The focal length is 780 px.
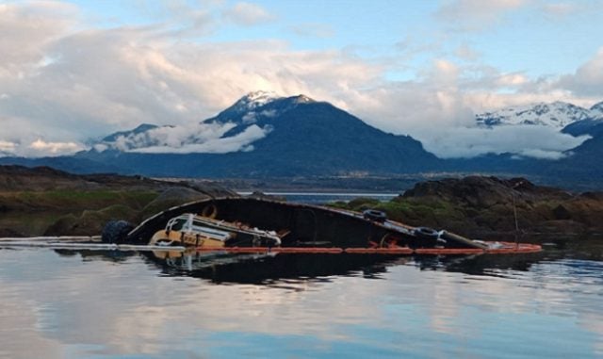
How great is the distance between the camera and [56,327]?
75.4 ft

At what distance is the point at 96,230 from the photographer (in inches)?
2579

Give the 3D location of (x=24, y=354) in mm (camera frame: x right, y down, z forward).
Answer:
(-6968, 4401, 19469)

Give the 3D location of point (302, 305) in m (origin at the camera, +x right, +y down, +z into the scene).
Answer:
(0.05, 4.50, 27.66)

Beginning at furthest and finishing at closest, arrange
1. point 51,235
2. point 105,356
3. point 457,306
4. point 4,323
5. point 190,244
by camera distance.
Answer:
1. point 51,235
2. point 190,244
3. point 457,306
4. point 4,323
5. point 105,356

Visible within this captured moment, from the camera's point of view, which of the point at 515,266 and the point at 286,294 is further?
the point at 515,266

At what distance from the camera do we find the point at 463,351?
828 inches

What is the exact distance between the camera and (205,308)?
26578 millimetres

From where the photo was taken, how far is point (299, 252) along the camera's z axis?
164ft

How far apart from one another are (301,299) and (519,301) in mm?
8642

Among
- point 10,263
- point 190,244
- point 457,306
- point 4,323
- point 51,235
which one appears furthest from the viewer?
point 51,235

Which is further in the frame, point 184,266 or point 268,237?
point 268,237

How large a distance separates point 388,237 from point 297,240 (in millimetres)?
6362

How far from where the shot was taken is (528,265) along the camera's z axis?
46281 mm

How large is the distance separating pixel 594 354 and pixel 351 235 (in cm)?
3267

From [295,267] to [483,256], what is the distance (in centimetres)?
1606

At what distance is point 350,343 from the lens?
851 inches

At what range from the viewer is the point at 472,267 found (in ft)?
145

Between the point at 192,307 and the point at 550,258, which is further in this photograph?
the point at 550,258

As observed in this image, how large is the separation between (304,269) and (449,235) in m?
19.0

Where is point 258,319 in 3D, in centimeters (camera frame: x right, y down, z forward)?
(-136, 446, 2462)

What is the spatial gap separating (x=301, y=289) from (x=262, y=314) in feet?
21.1

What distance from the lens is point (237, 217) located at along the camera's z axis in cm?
5409
